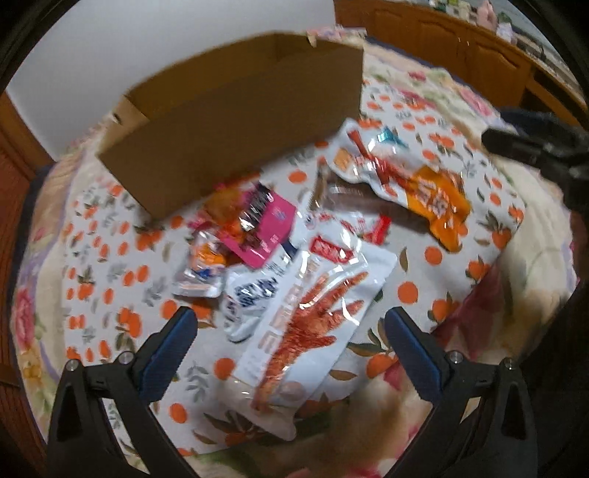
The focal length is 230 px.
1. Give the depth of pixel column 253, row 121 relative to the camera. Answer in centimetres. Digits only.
20.7
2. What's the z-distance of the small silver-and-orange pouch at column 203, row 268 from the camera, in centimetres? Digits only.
19.2
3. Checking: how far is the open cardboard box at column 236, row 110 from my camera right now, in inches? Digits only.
7.3
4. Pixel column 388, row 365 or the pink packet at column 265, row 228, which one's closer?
pixel column 388, row 365
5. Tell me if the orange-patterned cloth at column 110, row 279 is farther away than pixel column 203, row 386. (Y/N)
Y
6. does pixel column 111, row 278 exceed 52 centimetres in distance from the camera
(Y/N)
N
